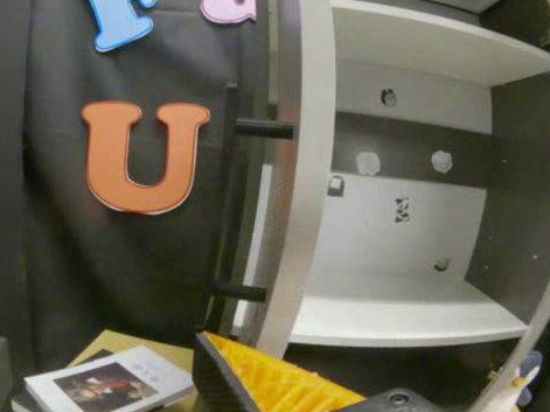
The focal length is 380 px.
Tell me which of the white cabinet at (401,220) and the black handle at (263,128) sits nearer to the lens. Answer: The black handle.
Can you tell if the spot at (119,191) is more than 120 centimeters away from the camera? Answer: No.
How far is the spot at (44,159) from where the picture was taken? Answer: Approx. 82.4 centimeters.
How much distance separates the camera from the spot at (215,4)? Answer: Approx. 85.7 centimeters.
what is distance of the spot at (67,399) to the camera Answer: Approx. 47.5 centimeters.
